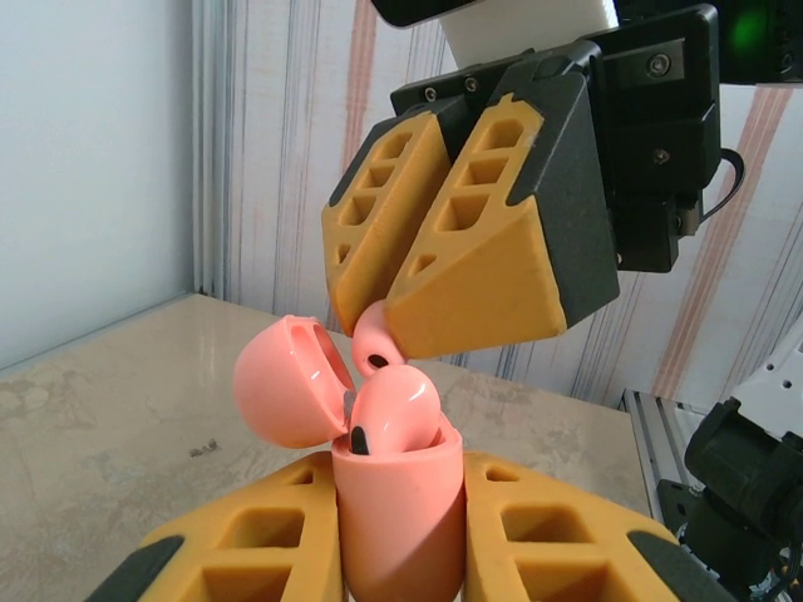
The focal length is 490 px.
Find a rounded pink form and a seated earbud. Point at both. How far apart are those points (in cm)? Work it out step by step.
Rounded pink form: at (291, 373), depth ≈ 7.0 cm
Seated earbud: at (397, 406), depth ≈ 7.6 cm
Offset across the image ≈ 1.6 cm
Depth offset = 7.6 - 7.0 = 0.6 cm
Distance = sqrt(offset across the image^2 + depth offset^2) = sqrt(1.6^2 + 0.6^2) = 1.7 cm
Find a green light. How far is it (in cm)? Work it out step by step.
Position in the image: (748, 31)
Opposite edges: (734, 26), (763, 37)
Size in the image = sqrt((763 - 734)^2 + (37 - 26)^2) = 31 px
Actual size ≈ 1.2 cm
Depth = focal length * actual size / size in the image = 490 * 1.2 / 31 = 19.0 cm
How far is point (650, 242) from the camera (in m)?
0.14
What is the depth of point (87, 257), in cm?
72.7
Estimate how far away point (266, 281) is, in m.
0.87
